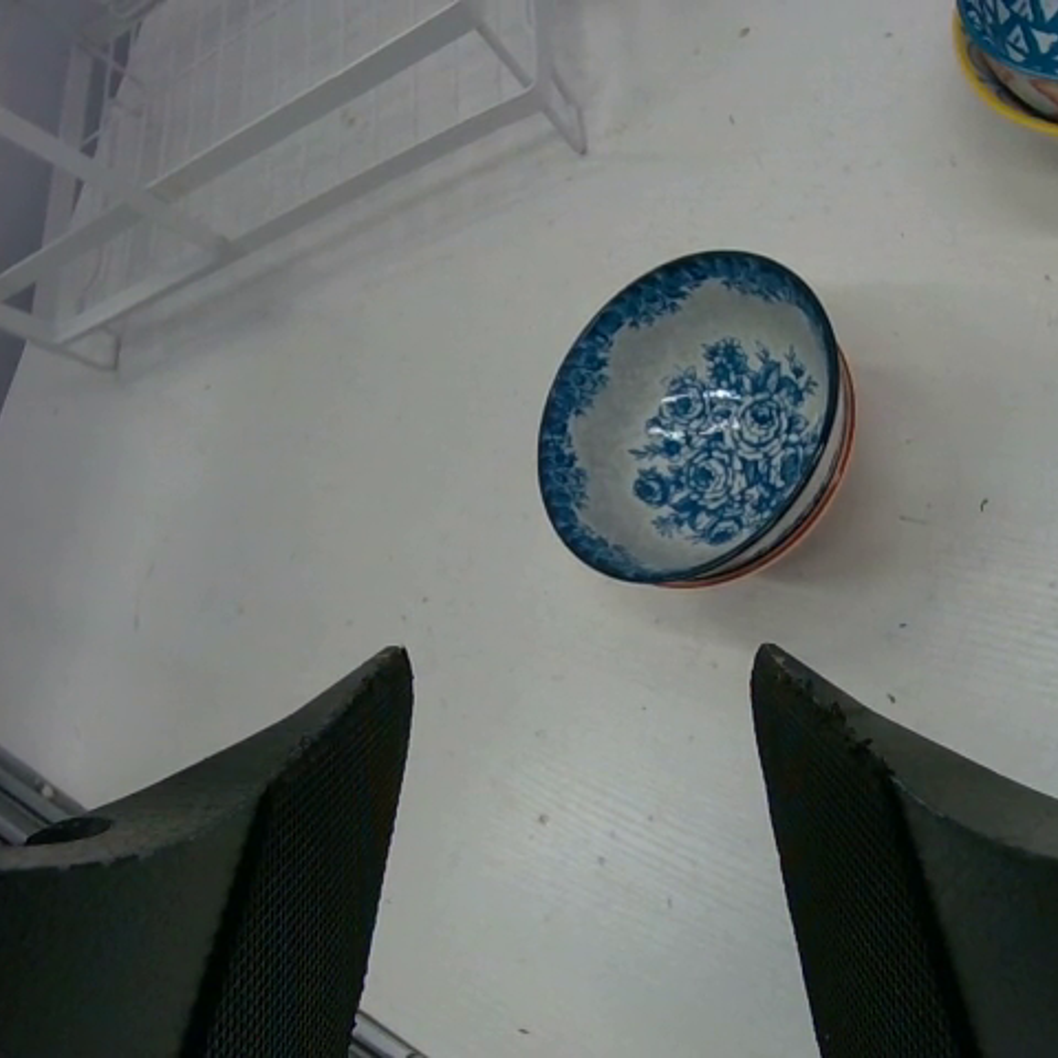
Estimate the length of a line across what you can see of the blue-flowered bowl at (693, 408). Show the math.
True size ≈ 11.6 cm
Edge pixels: (594, 568), (782, 267)
Size in the image = √((782 − 594)² + (568 − 267)²) = 355 px
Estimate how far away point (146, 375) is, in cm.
59.0
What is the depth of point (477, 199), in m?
0.47
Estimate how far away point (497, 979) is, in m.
0.36
